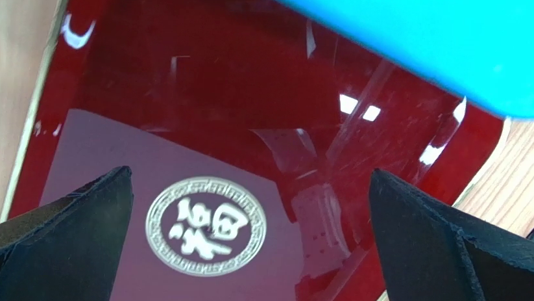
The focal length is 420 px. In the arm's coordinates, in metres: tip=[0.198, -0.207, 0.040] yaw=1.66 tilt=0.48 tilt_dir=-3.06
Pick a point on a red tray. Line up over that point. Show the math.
Red tray: at (204, 90)
Spot straight below the gripper: (250, 144)
Offset right in the picture ≈ -0.019 m
Offset up in the picture ≈ 0.024 m
Picture right, in the arm's axes = (cos(yaw), sin(yaw)) = (cos(1.66), sin(1.66)) = (-0.089, 0.996)
Picture up, in the arm's axes = (-sin(yaw), cos(yaw)) = (-0.996, -0.089)
Move = offset right * picture right + offset up * picture up = -0.019 * (-0.089, 0.996) + 0.024 * (-0.996, -0.089) = (-0.022, -0.021) m
Target = tip + move = (0.198, -0.207) + (-0.022, -0.021) = (0.176, -0.228) m
Length of the move = sqrt((-0.022)^2 + (-0.021)^2) = 0.030 m
Already lined up (within 0.02 m)? 0.030 >= 0.02, so no
